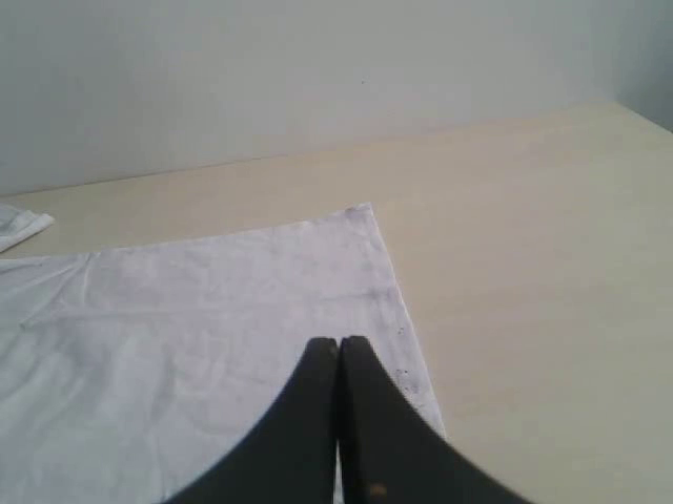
The hem at <385, 263> to the T-shirt at <190, 316>, how far, in cm? A rough figure will do. Just the number. 17
Given the spot at pixel <22, 177> and the hem at <385, 263>, return the one closer to the camera. hem at <385, 263>
From this vantage point, how far off is the spot at pixel <265, 55>, in cm? A rough figure will do. Just the number. 59
How much extra distance from the camera does the spot at pixel <285, 82> have compared with the T-shirt at <190, 316>, in cm? A rough figure will do. Just the number. 19
Can you tell if the spot at pixel <181, 68> is more than 130 centimeters away from the camera? Answer yes or no. no
depth of the spot at pixel <605, 314>
I need it in cm. A rough figure will do. Just the number. 37
